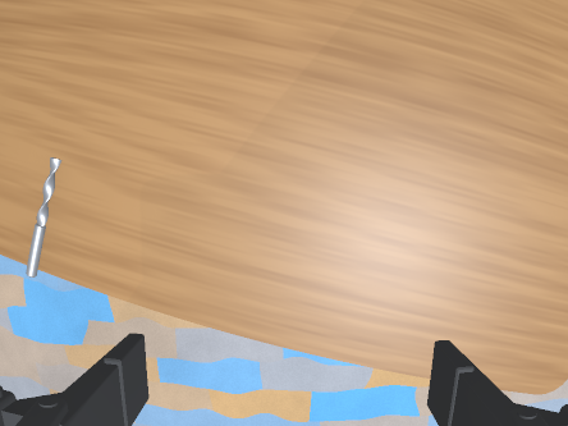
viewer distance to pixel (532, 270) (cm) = 18.5
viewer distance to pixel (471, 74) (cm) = 17.9
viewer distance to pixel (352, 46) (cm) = 18.1
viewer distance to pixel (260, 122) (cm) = 18.7
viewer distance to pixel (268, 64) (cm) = 18.4
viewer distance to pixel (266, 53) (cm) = 18.4
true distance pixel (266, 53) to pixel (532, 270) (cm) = 15.0
